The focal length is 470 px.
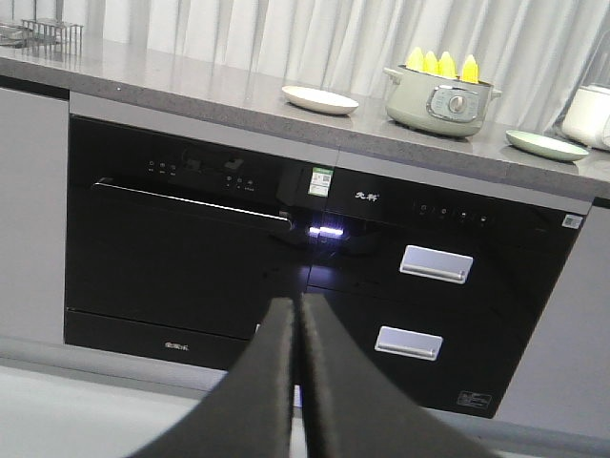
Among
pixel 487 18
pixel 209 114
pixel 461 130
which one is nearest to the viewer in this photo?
pixel 209 114

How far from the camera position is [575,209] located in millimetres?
1079

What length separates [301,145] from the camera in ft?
3.398

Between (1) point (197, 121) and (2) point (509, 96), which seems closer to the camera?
(1) point (197, 121)

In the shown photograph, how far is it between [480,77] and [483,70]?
2.5cm

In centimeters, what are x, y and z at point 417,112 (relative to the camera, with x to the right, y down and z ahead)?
(29.3, -22.8, 111.0)

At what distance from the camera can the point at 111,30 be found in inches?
61.72

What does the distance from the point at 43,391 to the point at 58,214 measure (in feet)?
1.622

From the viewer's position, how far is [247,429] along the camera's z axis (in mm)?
65

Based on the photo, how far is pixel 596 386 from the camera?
49.97 inches

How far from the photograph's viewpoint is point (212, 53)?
62.31 inches

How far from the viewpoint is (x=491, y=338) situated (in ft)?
3.997

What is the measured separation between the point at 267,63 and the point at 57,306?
3.198ft

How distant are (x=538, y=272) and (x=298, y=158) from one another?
0.644 m

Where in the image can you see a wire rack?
(53, 34)

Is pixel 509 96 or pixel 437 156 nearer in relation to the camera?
pixel 437 156

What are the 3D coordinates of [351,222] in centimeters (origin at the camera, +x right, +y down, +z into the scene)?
(13.6, 3.3, 110.4)

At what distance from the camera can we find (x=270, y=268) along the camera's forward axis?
3.770 feet
